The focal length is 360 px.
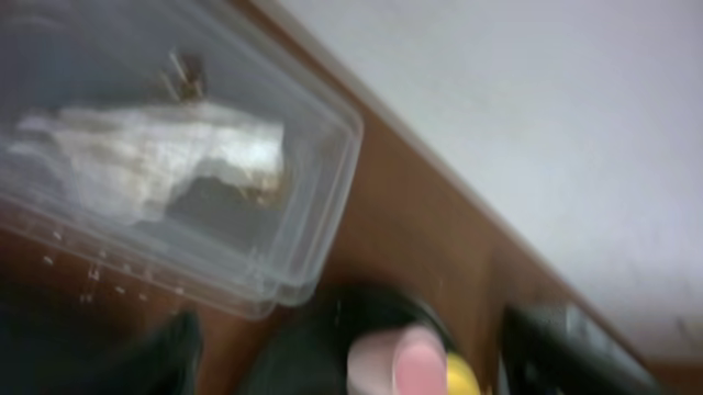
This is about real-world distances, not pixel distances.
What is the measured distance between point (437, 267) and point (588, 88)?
308 millimetres

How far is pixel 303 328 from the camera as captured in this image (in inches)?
14.39

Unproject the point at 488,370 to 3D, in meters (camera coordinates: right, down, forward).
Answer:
(0.204, 0.259, 0.533)

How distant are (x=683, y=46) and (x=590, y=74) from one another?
0.084 meters

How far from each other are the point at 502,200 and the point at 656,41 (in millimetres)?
319

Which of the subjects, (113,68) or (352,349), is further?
(352,349)

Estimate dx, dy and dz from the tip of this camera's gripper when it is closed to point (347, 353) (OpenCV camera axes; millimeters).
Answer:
(-5, 137, 295)

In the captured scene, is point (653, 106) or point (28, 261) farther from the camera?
point (653, 106)

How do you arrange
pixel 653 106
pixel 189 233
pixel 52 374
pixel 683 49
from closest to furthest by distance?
pixel 52 374
pixel 189 233
pixel 683 49
pixel 653 106

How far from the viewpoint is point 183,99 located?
14.15 inches

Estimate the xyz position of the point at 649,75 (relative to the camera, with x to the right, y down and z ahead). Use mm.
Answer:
(346, -144, 411)

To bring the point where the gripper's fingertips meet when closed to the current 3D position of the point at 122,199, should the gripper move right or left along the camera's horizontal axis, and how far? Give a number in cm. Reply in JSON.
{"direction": "left", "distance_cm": 18.3}

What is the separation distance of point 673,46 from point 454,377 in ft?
1.451

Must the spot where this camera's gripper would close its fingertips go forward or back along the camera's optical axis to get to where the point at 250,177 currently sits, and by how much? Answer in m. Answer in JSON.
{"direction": "forward", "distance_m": 0.245}

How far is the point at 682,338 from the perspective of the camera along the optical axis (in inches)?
32.97

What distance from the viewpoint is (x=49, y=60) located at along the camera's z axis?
298mm

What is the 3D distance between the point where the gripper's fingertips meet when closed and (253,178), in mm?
268

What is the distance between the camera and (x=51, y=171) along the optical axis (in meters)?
0.269

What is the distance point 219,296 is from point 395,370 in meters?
0.176

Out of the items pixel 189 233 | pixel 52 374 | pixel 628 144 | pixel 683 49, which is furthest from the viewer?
pixel 628 144

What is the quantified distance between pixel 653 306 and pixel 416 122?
27.24 inches

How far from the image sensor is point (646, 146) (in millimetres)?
481

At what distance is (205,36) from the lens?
15.84 inches

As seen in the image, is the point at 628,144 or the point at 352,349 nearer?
the point at 352,349

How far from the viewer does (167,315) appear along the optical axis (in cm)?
29.9

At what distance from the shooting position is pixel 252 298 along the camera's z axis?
0.342 meters

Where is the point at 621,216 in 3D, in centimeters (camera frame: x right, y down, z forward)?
(45.0, 3.1, 59.2)
